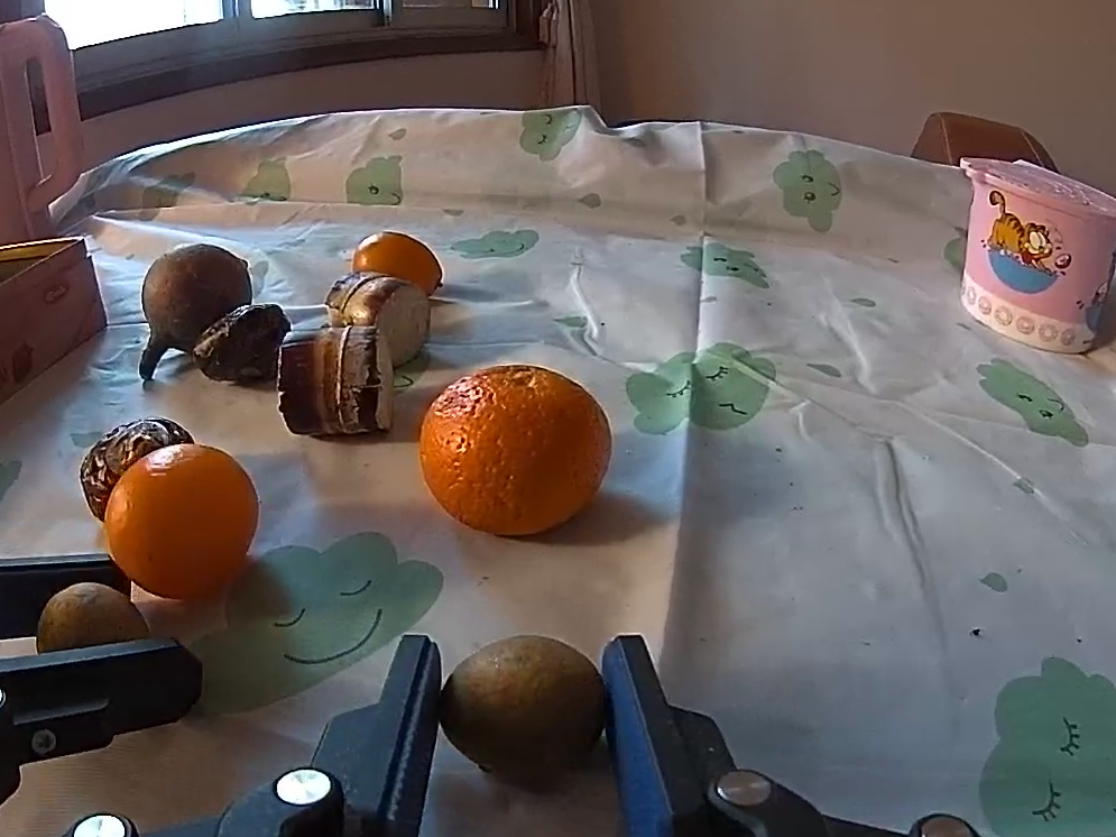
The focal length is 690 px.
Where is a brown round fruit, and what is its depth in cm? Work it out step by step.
Position in the image: (522, 704)
Endpoints: (460, 663), (591, 751)
Apparent size = √((591 − 460)² + (751 − 663)²) = 158 px
Actual size ≈ 2.6 cm
Depth = focal length × actual size ÷ apparent size = 690 × 2.6 ÷ 158 = 11.4 cm
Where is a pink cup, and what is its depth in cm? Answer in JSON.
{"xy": [1045, 238], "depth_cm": 24.4}
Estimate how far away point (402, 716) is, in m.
0.094
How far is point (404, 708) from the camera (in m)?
0.096
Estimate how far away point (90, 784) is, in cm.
10.8
